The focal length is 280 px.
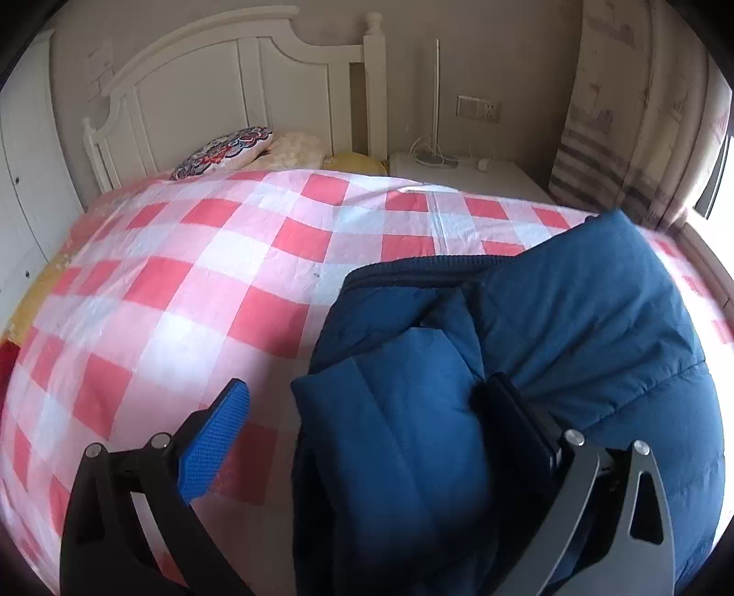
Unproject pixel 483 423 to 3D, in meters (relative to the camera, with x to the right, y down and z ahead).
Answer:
(0.043, 0.044, 0.091)

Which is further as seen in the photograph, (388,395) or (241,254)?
(241,254)

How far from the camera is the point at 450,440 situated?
0.274 ft

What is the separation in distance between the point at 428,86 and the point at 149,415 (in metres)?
1.11

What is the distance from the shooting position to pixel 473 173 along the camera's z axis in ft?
2.66

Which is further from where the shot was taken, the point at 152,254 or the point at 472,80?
the point at 472,80

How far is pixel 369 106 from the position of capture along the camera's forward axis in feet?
2.65

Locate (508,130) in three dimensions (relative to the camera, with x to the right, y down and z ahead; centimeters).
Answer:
(55.7, -67.0, 84.9)

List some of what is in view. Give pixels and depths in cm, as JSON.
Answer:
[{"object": "white nightstand", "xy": [472, 174], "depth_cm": 80.5}, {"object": "white headboard", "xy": [220, 83], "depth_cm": 72.1}, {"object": "red-and-white checked bed cover", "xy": [193, 284], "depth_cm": 21.2}, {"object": "dark blue padded jacket", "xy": [573, 311], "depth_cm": 10.4}]

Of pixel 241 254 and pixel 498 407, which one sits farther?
pixel 241 254

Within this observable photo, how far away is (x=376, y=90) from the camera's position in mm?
764

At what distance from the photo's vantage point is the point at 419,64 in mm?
707

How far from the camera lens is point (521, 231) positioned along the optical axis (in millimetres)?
324

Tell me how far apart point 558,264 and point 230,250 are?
0.26m

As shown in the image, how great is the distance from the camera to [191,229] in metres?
0.25

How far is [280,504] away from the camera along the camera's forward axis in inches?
5.41

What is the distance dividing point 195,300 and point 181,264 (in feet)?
0.15

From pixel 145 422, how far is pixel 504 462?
0.20 metres
